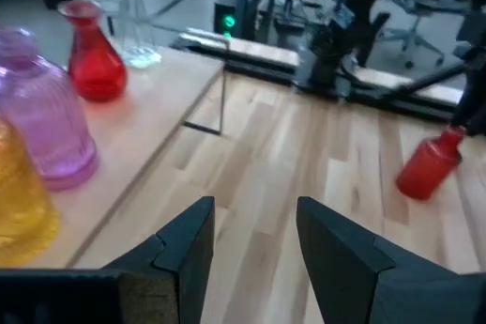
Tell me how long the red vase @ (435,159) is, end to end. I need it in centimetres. 13.3 cm
